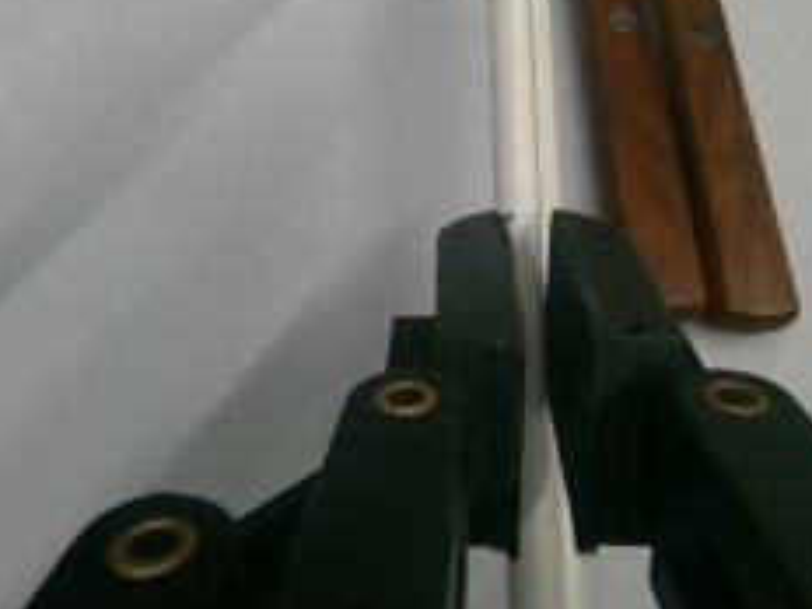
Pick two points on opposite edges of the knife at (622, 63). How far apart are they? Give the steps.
Actual span ≈ 1.4 cm
Opposite edges: (589, 70), (658, 57)
Span in the image = √((658 - 589)² + (70 - 57)²) = 70 px
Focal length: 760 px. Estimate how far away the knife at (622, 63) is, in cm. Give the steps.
Distance from the camera = focal length · actual span / span in the image = 760 · 1.4 / 70 = 15.2 cm
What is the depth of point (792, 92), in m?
0.166
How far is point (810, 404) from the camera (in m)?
0.139
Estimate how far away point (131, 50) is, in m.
0.148
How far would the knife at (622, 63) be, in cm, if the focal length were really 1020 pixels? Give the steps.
Distance from the camera = focal length · actual span / span in the image = 1020 · 1.4 / 70 = 20.4 cm
